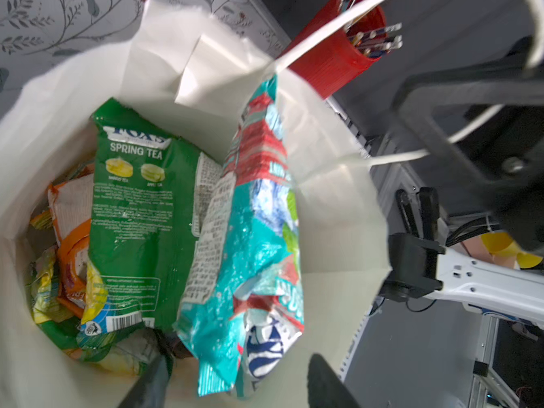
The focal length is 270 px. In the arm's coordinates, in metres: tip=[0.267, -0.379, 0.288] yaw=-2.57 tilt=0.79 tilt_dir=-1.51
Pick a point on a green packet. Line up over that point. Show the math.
Green packet: at (156, 177)
Spot straight below the gripper: (208, 354)
Gap right in the picture ≈ -0.013 m
Gap up in the picture ≈ 0.094 m
Picture right, in the arm's axes = (cos(yaw), sin(yaw)) = (cos(-2.57), sin(-2.57)) = (-0.841, -0.541)
Picture up, in the arm's axes = (-sin(yaw), cos(yaw)) = (0.541, -0.841)
Move = gap right * picture right + gap up * picture up = -0.013 * (-0.841, -0.541) + 0.094 * (0.541, -0.841) = (0.062, -0.072) m
New position = tip + move = (0.267, -0.379) + (0.062, -0.072) = (0.329, -0.451) m
Length of the move = sqrt(0.062^2 + (-0.072)^2) = 0.095 m
Lined up before moving (within 0.02 m)? 0.095 >= 0.02, so no
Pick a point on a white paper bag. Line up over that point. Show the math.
White paper bag: at (194, 81)
Spot straight below the gripper: (208, 354)
Gap right in the picture ≈ -0.005 m
Gap up in the picture ≈ 0.131 m
Picture right, in the arm's axes = (cos(yaw), sin(yaw)) = (cos(-2.57), sin(-2.57)) = (-0.841, -0.541)
Picture up, in the arm's axes = (-sin(yaw), cos(yaw)) = (0.541, -0.841)
Move = gap right * picture right + gap up * picture up = -0.005 * (-0.841, -0.541) + 0.131 * (0.541, -0.841) = (0.075, -0.107) m
New position = tip + move = (0.267, -0.379) + (0.075, -0.107) = (0.342, -0.486) m
Length of the move = sqrt(0.075^2 + (-0.107)^2) = 0.131 m
Lined up before moving (within 0.02 m)? 0.131 >= 0.02, so no
